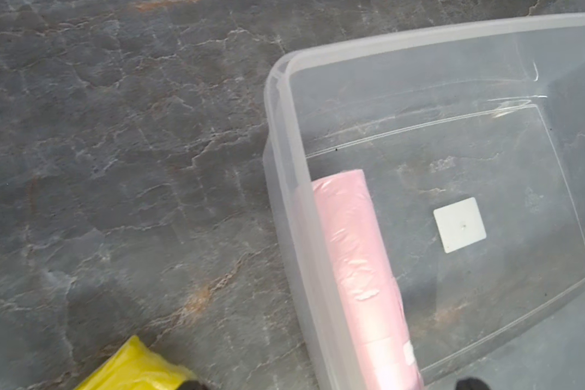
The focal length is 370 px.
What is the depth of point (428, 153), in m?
0.276
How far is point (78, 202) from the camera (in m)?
0.194
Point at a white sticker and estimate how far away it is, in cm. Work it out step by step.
Pixel: (460, 227)
Endpoints: (453, 204), (467, 245)
Size in the image = sqrt((467 - 453)**2 + (245 - 204)**2) = 43 px
Physical size ~ 3.0 cm
Distance = focal length * physical size / size in the image = 370 * 3.0 / 43 = 25.8 cm
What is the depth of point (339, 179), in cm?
19.7
